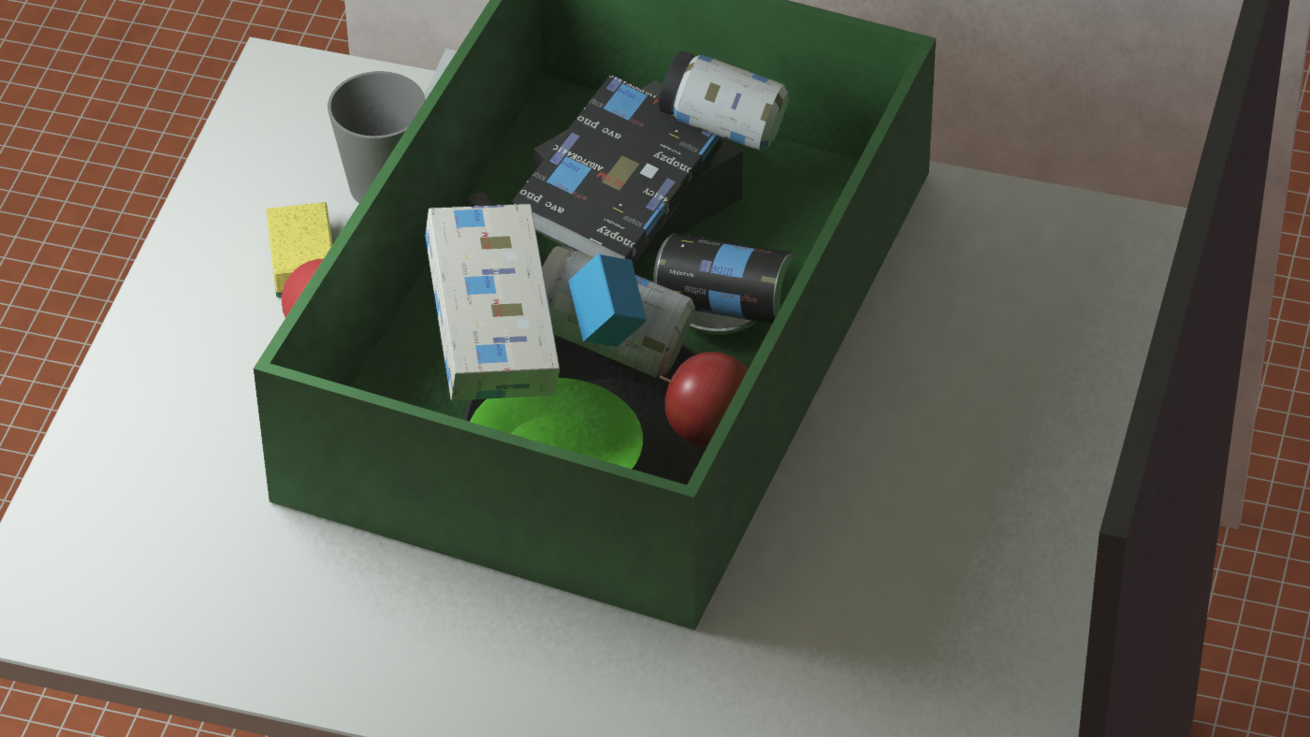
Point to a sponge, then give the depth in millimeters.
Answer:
(297, 238), 3775 millimeters

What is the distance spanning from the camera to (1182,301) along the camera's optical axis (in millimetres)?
3134

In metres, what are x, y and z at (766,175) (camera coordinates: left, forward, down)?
(-0.105, 3.869, -0.182)

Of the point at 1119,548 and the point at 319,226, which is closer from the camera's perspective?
the point at 1119,548

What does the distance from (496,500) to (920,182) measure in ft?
1.991

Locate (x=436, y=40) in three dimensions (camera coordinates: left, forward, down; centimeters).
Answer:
(23.1, 435.5, -34.7)

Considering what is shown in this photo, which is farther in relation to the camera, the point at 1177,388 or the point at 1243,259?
the point at 1243,259

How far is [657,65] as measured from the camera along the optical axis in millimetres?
3898

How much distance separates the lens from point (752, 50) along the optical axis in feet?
12.583

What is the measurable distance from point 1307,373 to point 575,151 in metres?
1.293

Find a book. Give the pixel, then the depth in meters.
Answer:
(617, 174), 3.726 meters

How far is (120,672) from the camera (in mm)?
3471

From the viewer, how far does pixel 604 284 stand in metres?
3.528

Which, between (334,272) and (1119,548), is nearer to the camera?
(1119,548)

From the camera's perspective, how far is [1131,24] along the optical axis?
160.47 inches

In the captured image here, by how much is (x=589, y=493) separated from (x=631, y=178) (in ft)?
1.356

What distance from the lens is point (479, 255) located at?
3.560 meters

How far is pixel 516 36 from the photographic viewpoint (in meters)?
3.859

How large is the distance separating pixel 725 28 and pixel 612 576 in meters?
0.609
